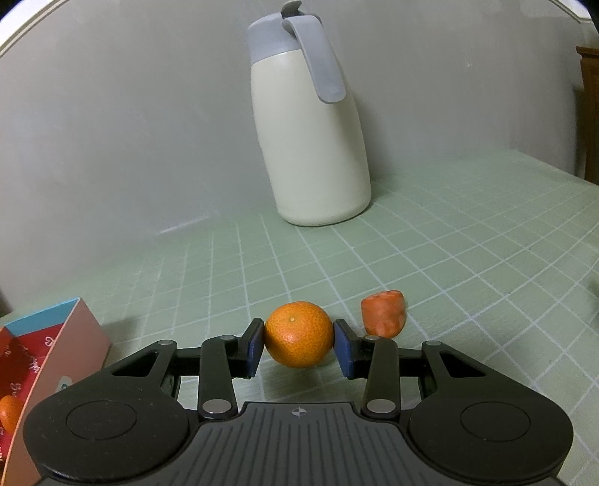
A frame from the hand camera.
(1) Which is nearest the camera out of the spot at (189, 187) and the green checked tablecloth located at (449, 269)?
A: the spot at (189, 187) B: the green checked tablecloth located at (449, 269)
Solution: B
(2) Which is nearest the camera out of the mandarin located at (298, 338) and the cream thermos jug located at (314, 150)?
A: the mandarin B: the cream thermos jug
Solution: A
(3) Which is nearest the camera out of the pink box located at (71, 340) and the spot at (264, 210)?
A: the pink box located at (71, 340) B: the spot at (264, 210)
Solution: A
(4) Which is nearest the camera out of the spot at (298, 331) and the spot at (495, 158)?
A: the spot at (298, 331) B: the spot at (495, 158)
Solution: A
(5) Which is nearest the camera out of the spot at (289, 316) and the spot at (475, 200)?
A: the spot at (475, 200) B: the spot at (289, 316)
Solution: B
(6) Find the depth of the spot at (104, 163).
A: 0.352 meters B: 0.507 meters C: 0.170 meters D: 0.244 meters
Solution: A
(7) How long would a straight line from the pink box located at (71, 340) to the spot at (298, 331) be?
A: 0.193 meters B: 0.103 meters
Solution: A
